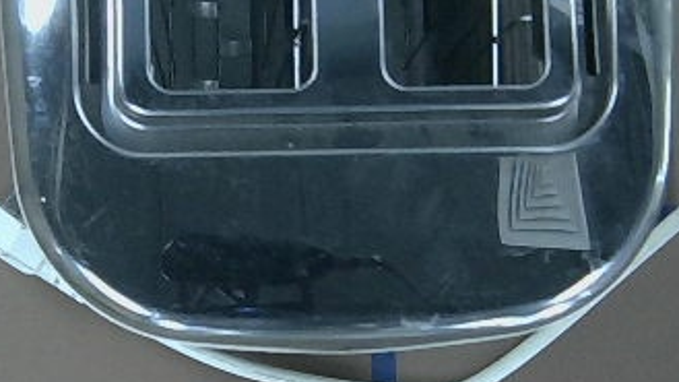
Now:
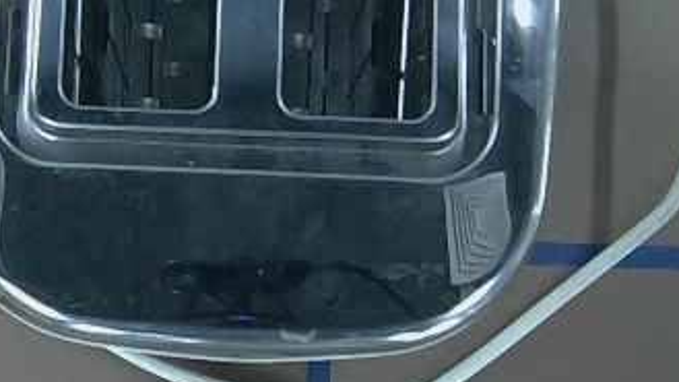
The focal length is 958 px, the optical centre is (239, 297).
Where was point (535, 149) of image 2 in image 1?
[654, 109]
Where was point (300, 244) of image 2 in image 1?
[415, 225]
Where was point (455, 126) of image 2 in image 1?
[571, 89]
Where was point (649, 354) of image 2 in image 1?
out of view
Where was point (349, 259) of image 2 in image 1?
[469, 237]
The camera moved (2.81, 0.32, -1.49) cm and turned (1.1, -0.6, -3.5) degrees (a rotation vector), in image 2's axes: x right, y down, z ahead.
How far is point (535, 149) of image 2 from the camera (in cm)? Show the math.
In image 1: (654, 109)
Lens distortion: small
Without the rotation = (654, 109) rotated by (-1.1, 0.6, 3.5) degrees = (675, 153)
Shift in x = 675 − 535 = 140 px
Pixels from centre = 675 − 239 = 436 px
Depth = (focal length × move right − pixels from centre × move ahead) ÷ shift = (958 × 2.81 − 436 × (-1.49)) ÷ 140 = (2691.98 − (-649.64)) ÷ 140 = 3341.62 ÷ 140 = 23.9 cm
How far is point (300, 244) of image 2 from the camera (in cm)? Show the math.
In image 1: (415, 225)
Lens distortion: small
Without the rotation = (415, 225) rotated by (-1.1, 0.6, 3.5) degrees = (429, 255)
Shift in x = 429 − 300 = 129 px
Pixels from centre = 429 − 239 = 190 px
Depth = (focal length × move right − pixels from centre × move ahead) ÷ shift = (958 × 2.81 − 190 × (-1.49)) ÷ 129 = (2691.98 − (-283.1)) ÷ 129 = 2975.08 ÷ 129 = 23.1 cm
